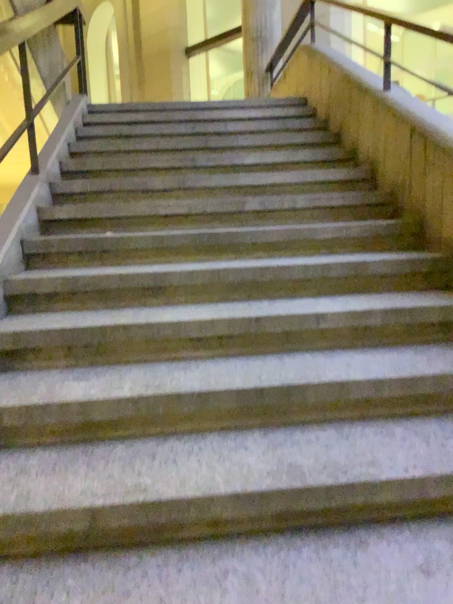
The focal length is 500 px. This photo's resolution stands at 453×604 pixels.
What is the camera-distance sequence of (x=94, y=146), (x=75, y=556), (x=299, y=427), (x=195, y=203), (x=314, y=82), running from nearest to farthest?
(x=75, y=556) → (x=299, y=427) → (x=195, y=203) → (x=94, y=146) → (x=314, y=82)

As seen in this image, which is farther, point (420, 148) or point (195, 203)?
point (195, 203)

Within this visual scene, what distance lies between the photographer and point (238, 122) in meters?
4.01

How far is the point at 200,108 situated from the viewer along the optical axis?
4355 millimetres

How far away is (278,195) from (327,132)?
1259mm

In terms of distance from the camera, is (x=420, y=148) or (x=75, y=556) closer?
(x=75, y=556)

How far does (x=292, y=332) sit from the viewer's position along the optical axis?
1.94 m

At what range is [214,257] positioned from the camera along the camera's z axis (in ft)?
7.97

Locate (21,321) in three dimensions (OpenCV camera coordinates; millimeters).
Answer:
(-767, 96, 1879)

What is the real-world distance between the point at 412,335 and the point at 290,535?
38.3 inches

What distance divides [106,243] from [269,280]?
0.86 metres

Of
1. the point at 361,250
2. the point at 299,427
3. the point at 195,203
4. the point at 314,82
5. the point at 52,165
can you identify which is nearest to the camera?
the point at 299,427

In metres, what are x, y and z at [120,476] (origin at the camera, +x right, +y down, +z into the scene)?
(-0.27, 0.47, 1.29)

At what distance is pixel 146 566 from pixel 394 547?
0.60 m

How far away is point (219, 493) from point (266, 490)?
0.12 m

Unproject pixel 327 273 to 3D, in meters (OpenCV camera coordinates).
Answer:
(0.44, -0.09, 2.15)

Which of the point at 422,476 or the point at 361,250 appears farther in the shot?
the point at 361,250

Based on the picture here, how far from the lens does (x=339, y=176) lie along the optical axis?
10.0 ft

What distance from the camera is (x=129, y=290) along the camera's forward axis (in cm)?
219

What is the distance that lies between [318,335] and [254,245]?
28.5 inches

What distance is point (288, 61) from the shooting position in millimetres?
4840

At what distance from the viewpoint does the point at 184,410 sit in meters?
1.62

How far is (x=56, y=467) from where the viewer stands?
1348 mm
